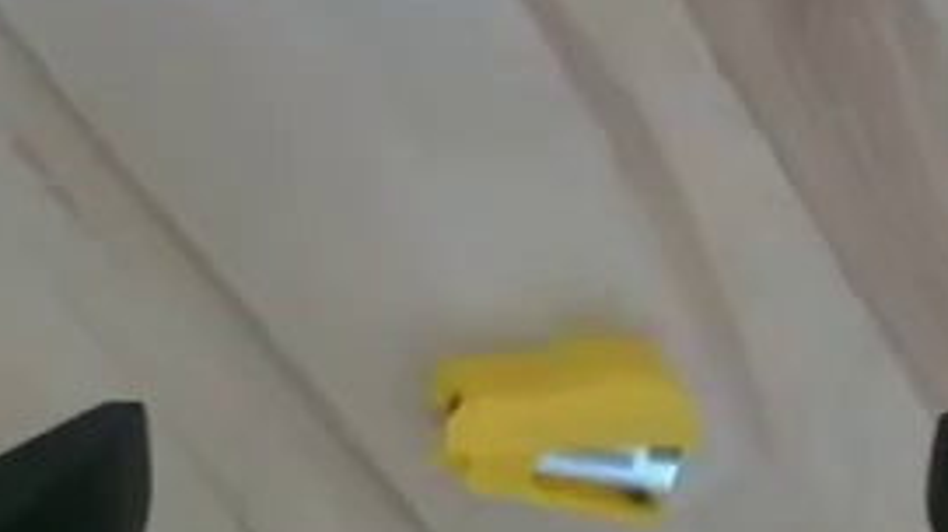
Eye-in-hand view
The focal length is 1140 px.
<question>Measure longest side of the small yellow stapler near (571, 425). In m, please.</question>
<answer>0.038 m</answer>
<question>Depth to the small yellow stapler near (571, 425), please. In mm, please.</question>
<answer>163 mm</answer>
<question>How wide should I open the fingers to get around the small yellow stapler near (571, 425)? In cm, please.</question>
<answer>2.5 cm</answer>
